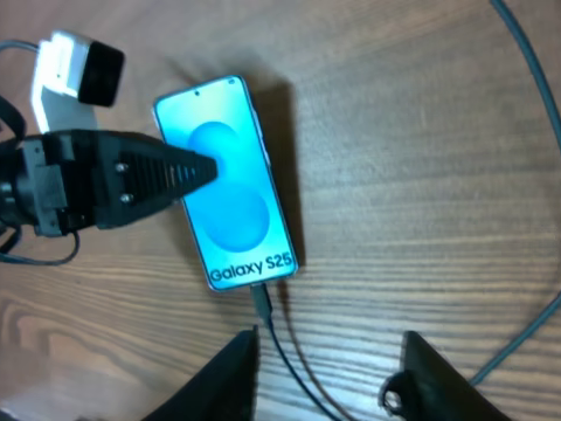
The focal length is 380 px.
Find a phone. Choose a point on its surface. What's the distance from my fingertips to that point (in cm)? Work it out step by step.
Where the fingertips would meet: at (328, 348), depth: about 9.5 cm
Phone: at (205, 115), depth: about 26.4 cm
Forward = object depth - fingertip depth = 26.4 - 9.5 = 16.9 cm
Right of the fingertips: about -8.7 cm
Down from the fingertips: about -10.1 cm
Total distance = sqrt(forward^2 + right^2 + down^2) = sqrt(16.9^2 + (-8.7)^2 + (-10.1)^2) = 21.5 cm
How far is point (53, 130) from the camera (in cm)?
24.2
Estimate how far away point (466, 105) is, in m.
0.202
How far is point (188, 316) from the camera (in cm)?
35.9
